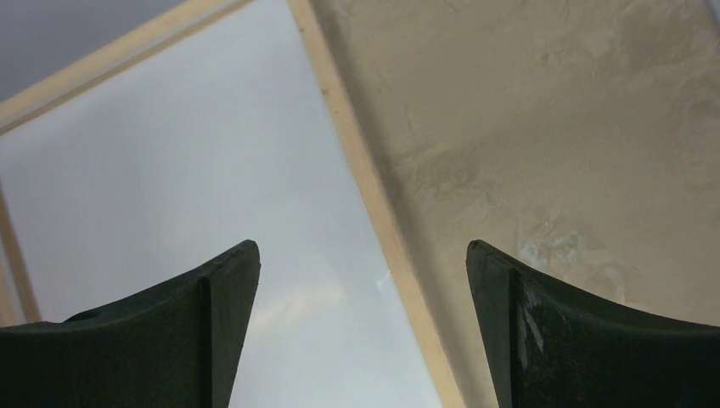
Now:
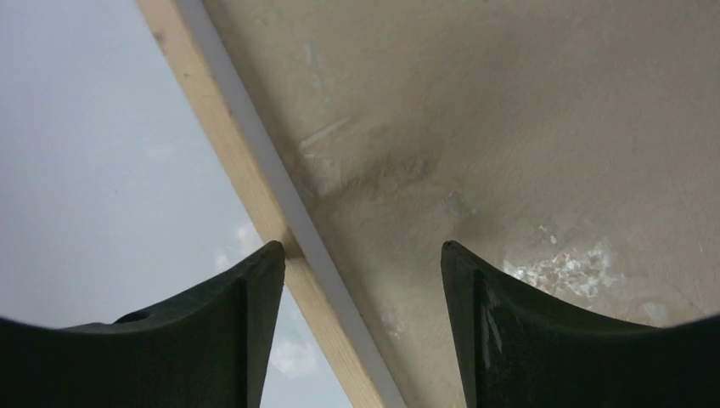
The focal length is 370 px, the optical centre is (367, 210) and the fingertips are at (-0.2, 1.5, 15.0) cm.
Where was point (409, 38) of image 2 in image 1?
[463, 105]
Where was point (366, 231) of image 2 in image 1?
[429, 216]
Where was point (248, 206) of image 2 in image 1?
[362, 195]
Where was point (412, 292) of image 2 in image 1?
[456, 260]
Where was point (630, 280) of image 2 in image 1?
[596, 251]
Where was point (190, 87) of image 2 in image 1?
[337, 118]
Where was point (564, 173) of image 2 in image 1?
[551, 183]
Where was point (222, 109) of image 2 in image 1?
[356, 131]
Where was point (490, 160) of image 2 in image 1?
[508, 174]
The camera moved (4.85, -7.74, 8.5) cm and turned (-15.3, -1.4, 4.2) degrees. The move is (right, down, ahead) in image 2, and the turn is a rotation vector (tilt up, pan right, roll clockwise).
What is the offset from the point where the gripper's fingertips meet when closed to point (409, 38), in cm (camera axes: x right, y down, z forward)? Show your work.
Same point in image 1: (463, 105)
Lens distortion: small
Without the rotation = (463, 105) rotated by (15.3, 1.4, -4.2) degrees = (473, -23)
Disparity in x = 473 - 409 = 64 px
Pixels from centre = 473 - 367 = 106 px
Depth = (focal length · move right - pixels from centre · move ahead) / disparity = (370 · 4.85 - 106 · 8.5) / 64 = (1794.5 - 901) / 64 = 893.5 / 64 = 14.0 cm
Right of the camera = (x - centre x) · depth / focal length = (409 - 367) · 14.0 / 370 = 1.6 cm
Down from the camera = (y - centre y) · depth / focal length = (38 - 210) · 14.0 / 370 = -6.5 cm
Offset = (right, down, depth) - fingertips = (1.6, -6.5, 14.0) - (-0.2, 1.5, 15.0) = (1.8, -8.0, -1.0) cm
Is that point where the fingertips would close? no
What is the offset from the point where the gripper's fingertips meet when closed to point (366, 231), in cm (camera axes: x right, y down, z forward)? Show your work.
Same point in image 1: (429, 216)
Lens distortion: small
Without the rotation = (429, 216) rotated by (15.3, 1.4, -4.2) degrees = (437, 110)
Disparity in y = 110 - 231 = -121 px
Pixels from centre = 110 - 210 = -100 px
Depth = (focal length · move down - pixels from centre · move ahead) / disparity = (370 · (-7.74) - (-100) · 8.5) / (-121) = (-2863.8 - (-850)) / (-121) = -2013.8 / (-121) = 16.6 cm
Right of the camera = (x - centre x) · depth / focal length = (366 - 367) · 16.6 / 370 = 0.0 cm
Down from the camera = (y - centre y) · depth / focal length = (231 - 210) · 16.6 / 370 = 0.9 cm
Offset = (right, down, depth) - fingertips = (0.0, 0.9, 16.6) - (-0.2, 1.5, 15.0) = (0.2, -0.6, 1.6) cm
Is that point where the fingertips would close? maybe
